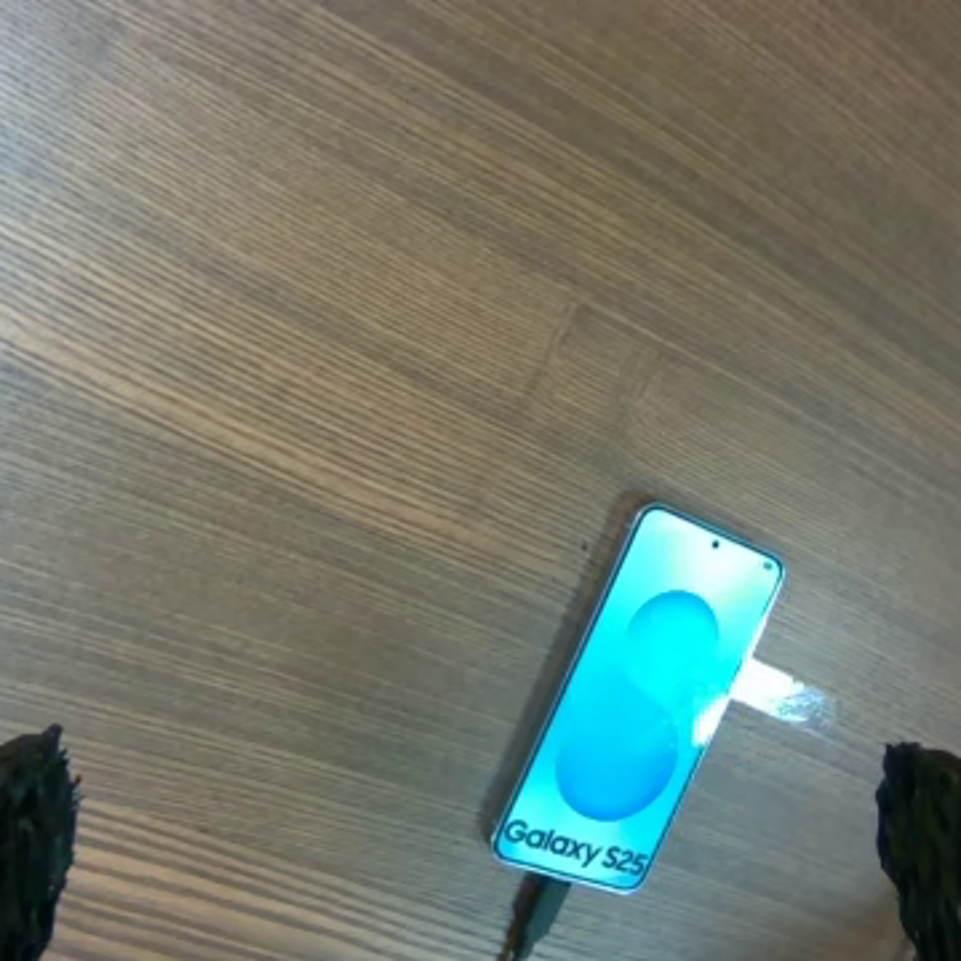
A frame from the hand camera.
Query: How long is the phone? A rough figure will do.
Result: 14cm
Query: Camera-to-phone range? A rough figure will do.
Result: 33cm
